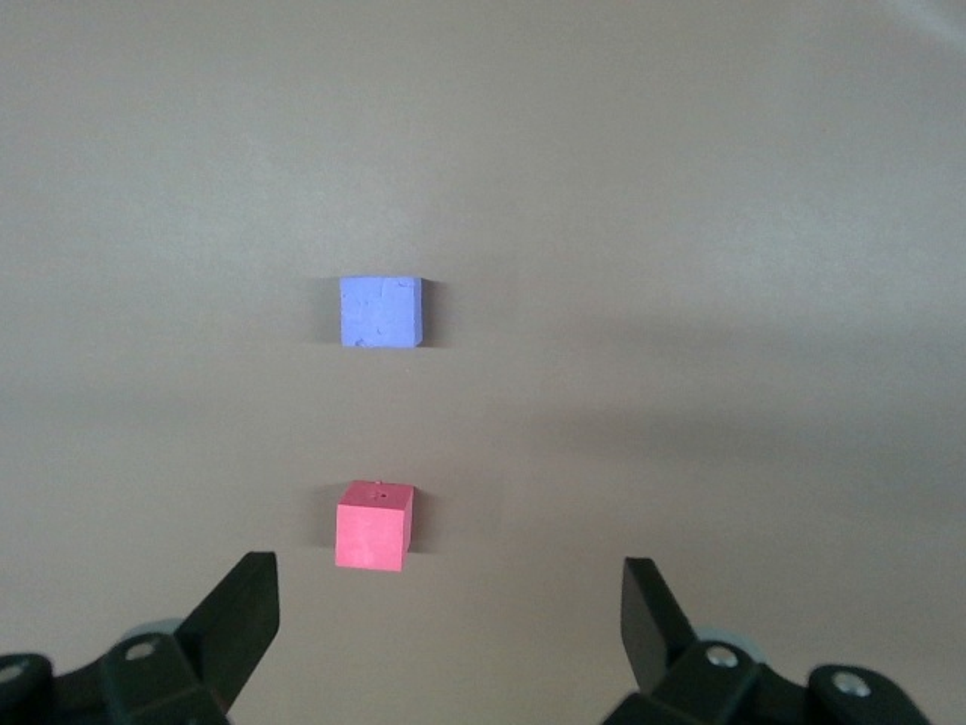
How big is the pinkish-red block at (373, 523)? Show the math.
True size ~ 8.1 cm
Endpoints: (369, 569), (377, 481)
Size in the image = sqrt((377 - 369)**2 + (569 - 481)**2) = 88 px
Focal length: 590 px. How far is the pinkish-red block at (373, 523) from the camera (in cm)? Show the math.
Distance = focal length * true size / size in the image = 590 * 8.1 / 88 = 54.3 cm
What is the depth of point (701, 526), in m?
0.578
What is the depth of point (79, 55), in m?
0.512
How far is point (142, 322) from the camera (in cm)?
55.0
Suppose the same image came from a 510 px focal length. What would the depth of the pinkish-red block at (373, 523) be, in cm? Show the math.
Distance = focal length * true size / size in the image = 510 * 8.1 / 88 = 46.9 cm
